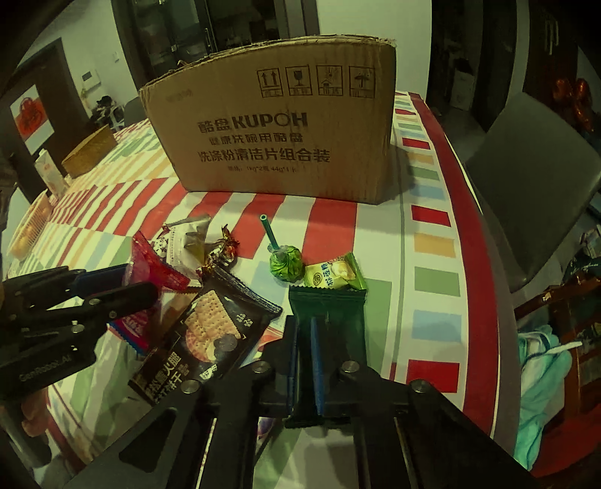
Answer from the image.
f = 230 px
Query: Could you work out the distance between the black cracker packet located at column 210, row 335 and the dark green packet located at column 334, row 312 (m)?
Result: 0.083m.
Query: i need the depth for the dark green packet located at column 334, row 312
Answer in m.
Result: 0.135m.
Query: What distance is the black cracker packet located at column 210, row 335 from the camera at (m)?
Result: 0.140m.
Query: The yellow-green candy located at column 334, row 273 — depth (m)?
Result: 0.159m.
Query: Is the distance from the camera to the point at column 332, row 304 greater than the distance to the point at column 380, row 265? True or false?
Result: False.
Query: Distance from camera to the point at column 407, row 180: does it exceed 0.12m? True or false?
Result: True.
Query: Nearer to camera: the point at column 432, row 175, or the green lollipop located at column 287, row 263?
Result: The green lollipop located at column 287, row 263.
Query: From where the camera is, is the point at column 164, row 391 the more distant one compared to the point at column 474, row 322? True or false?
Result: False.
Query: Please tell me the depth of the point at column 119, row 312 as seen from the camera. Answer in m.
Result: 0.099m.
